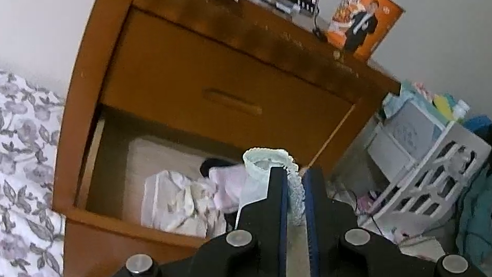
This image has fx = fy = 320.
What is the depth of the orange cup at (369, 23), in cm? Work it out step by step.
Actual size ≈ 9.2 cm
Opposite edges: (338, 6), (387, 33)
Size in pixels = √((387 - 338)² + (33 - 6)²) = 56 px
Depth = focal length · actual size / size in pixels = 320 · 9.2 / 56 = 52.6 cm
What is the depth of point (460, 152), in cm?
94.8
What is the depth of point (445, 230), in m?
1.032
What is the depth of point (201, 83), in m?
0.427
